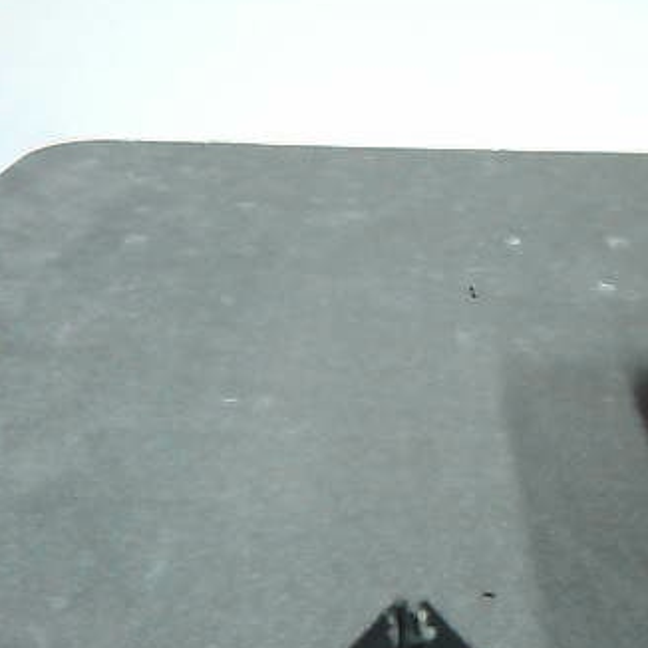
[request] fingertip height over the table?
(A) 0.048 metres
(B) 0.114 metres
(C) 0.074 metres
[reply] B
